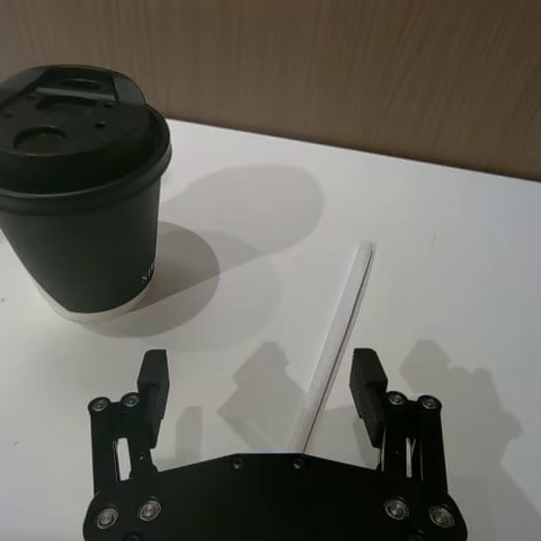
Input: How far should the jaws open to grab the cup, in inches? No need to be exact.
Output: 3 inches.
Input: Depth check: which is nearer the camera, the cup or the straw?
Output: The cup.
